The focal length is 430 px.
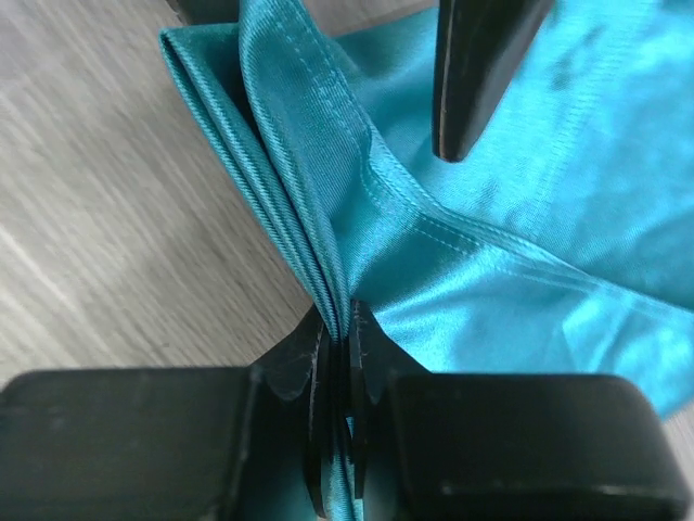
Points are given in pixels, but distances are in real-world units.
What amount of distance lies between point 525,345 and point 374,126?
11.0 cm

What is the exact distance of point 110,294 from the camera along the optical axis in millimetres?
130

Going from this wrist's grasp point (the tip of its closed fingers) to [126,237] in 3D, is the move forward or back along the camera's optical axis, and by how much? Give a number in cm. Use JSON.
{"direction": "back", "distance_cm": 1.9}

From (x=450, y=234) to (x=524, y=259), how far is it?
0.125 ft

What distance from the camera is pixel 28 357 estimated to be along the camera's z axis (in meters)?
0.125

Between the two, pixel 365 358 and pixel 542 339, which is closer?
pixel 365 358

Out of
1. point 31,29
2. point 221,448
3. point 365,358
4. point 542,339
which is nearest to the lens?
point 221,448

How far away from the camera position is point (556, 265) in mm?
181

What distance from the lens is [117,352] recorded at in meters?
0.133

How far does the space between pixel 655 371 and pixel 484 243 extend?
0.127 m

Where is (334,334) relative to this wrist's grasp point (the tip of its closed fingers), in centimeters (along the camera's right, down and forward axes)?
(-0.1, 0.3, -3.0)

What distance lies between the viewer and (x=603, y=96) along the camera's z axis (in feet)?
0.605

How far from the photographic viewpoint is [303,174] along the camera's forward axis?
0.388ft

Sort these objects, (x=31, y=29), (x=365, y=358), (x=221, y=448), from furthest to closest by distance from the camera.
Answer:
1. (x=31, y=29)
2. (x=365, y=358)
3. (x=221, y=448)

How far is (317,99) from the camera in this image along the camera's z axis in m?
0.133

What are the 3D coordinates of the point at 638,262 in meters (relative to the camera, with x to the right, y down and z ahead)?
(0.137, 0.001, 0.199)

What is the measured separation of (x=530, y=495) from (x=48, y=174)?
0.142 m

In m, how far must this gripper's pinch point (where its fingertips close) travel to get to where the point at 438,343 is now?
0.042

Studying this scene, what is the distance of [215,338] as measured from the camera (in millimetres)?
142

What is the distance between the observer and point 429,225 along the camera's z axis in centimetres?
15.6

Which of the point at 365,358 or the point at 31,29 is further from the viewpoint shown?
the point at 31,29

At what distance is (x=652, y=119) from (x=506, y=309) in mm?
116

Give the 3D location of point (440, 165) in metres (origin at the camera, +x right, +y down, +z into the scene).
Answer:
(0.034, -0.035, 0.158)

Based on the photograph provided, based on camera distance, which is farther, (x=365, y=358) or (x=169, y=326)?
(x=169, y=326)

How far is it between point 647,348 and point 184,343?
0.697 ft

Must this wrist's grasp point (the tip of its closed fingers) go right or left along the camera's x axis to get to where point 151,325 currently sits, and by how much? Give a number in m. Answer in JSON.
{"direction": "left", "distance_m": 0.060}

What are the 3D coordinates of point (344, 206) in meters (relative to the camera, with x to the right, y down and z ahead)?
(-0.001, -0.018, 0.143)
